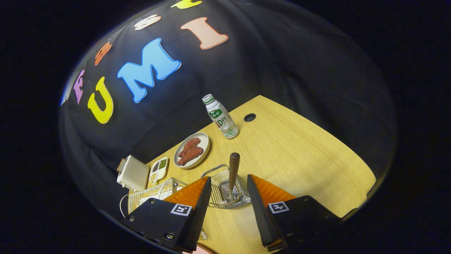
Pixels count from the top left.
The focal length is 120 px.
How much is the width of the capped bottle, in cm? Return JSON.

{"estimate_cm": 5.8}

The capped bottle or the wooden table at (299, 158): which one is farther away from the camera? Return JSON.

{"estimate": "capped bottle"}

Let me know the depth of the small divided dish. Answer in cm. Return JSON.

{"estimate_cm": 50.0}

